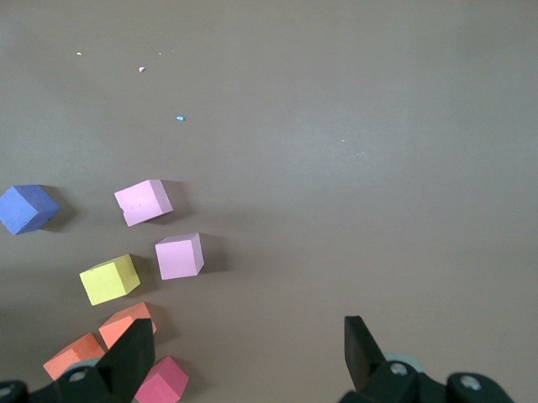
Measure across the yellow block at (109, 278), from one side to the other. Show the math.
Actual size ≈ 6.2 cm
Edge pixels: (103, 262), (117, 297)
Size in pixels = sqrt((117 - 103)^2 + (297 - 262)^2) = 38 px
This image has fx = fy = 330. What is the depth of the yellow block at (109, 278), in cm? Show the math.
Depth = focal length * actual size / size in pixels = 330 * 6.2 / 38 = 53.8 cm
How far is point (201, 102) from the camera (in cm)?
56.7
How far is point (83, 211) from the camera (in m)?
0.587
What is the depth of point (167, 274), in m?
0.529
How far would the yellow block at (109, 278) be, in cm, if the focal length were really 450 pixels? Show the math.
Depth = focal length * actual size / size in pixels = 450 * 6.2 / 38 = 73.4 cm
